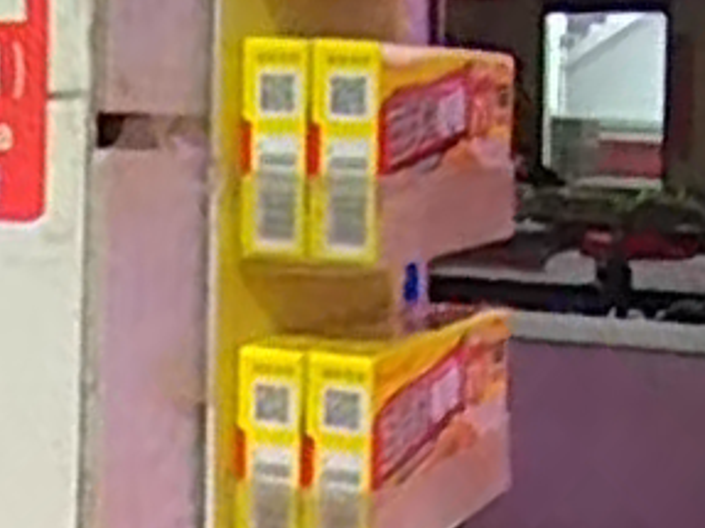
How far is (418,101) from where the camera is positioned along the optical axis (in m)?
0.544

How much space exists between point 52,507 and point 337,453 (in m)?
0.096

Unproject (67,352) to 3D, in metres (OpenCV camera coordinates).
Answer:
(-0.086, 0.026, 0.478)

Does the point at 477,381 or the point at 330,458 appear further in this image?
the point at 477,381

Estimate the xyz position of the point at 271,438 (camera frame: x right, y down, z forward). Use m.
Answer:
(-0.027, 0.059, 0.539)

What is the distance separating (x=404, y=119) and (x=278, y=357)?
9.1 cm

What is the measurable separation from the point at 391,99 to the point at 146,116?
0.087 meters

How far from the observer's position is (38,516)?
48.8cm

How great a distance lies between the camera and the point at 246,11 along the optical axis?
530 millimetres

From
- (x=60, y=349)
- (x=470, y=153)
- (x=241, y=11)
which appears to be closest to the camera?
(x=60, y=349)

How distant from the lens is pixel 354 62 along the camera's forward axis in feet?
1.688

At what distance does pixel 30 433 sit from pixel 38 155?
0.277 ft

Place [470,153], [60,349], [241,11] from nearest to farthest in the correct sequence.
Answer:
[60,349] < [241,11] < [470,153]

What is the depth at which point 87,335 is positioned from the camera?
1.574ft

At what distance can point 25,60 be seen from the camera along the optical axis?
1.569 feet

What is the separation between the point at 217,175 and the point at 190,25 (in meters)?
0.051

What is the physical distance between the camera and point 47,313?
0.478 m

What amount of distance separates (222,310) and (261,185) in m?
0.044

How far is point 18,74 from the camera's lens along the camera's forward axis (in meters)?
0.480

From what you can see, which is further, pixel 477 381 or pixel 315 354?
pixel 477 381

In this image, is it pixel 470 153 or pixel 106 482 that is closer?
pixel 106 482

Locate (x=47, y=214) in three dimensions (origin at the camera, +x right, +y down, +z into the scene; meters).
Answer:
(-0.092, -0.015, 0.480)

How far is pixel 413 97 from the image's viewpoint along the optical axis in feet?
1.782
